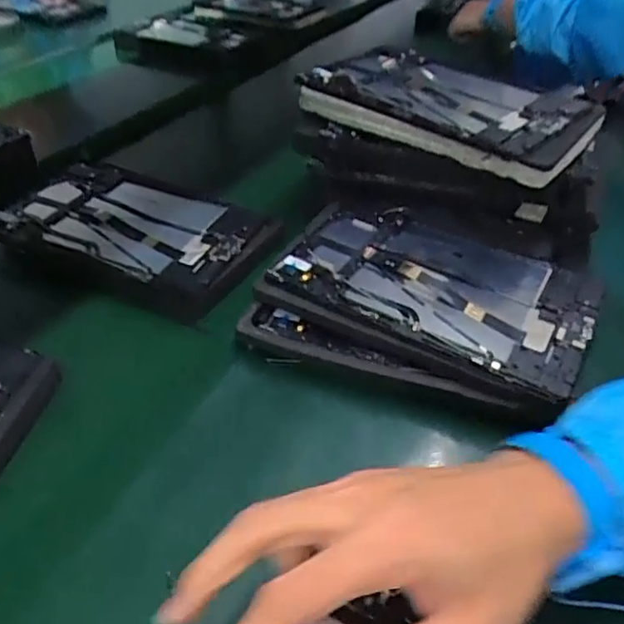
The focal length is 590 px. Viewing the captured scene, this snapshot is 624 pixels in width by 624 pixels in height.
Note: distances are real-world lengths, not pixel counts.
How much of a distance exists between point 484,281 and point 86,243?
356mm

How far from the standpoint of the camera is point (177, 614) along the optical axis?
9.86 inches

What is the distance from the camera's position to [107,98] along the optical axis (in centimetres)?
110.1

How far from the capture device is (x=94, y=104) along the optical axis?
3.671 ft

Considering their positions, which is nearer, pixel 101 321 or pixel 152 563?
pixel 152 563

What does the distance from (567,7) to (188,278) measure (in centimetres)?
69.2

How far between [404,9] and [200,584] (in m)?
1.447

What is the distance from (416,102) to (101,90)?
2.555 ft

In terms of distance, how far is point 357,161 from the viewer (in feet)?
1.756

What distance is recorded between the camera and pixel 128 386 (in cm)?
43.2

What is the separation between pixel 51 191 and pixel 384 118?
0.338 m

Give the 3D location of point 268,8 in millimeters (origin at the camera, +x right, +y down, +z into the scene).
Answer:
(-80, -564, 1087)

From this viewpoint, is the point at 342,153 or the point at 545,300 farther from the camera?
the point at 342,153

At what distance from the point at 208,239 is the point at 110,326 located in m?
0.124

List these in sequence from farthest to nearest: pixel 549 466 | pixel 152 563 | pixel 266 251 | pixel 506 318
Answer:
pixel 266 251 → pixel 506 318 → pixel 152 563 → pixel 549 466

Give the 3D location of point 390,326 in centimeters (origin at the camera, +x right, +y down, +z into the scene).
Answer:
(5.8, 1.1, 43.7)

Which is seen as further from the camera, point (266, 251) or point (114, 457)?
point (266, 251)

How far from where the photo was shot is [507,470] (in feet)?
0.931

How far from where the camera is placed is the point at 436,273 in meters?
0.483

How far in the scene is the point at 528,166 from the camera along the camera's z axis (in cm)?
45.5

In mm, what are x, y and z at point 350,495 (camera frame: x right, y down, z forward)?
(17, 82, 263)

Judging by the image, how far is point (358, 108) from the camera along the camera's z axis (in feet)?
1.709

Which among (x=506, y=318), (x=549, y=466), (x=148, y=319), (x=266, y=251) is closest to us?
(x=549, y=466)
